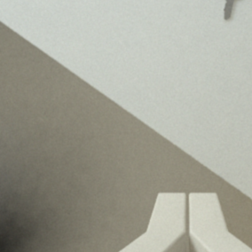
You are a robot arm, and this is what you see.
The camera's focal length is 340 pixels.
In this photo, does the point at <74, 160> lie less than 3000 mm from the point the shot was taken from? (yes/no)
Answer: Yes
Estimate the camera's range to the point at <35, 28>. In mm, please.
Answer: 370 mm or so.
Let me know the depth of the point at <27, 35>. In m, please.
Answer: 0.374 m or so.
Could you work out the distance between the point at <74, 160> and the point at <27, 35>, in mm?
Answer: 1151 mm or so.
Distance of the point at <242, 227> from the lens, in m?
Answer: Approximately 1.461 m.
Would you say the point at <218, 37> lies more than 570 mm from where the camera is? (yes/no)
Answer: No
